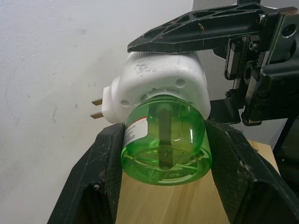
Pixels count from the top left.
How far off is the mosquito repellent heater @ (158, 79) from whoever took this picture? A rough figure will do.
~9 cm.
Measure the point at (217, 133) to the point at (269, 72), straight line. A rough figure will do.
~4 cm.
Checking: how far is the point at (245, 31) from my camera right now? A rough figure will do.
~9 cm.
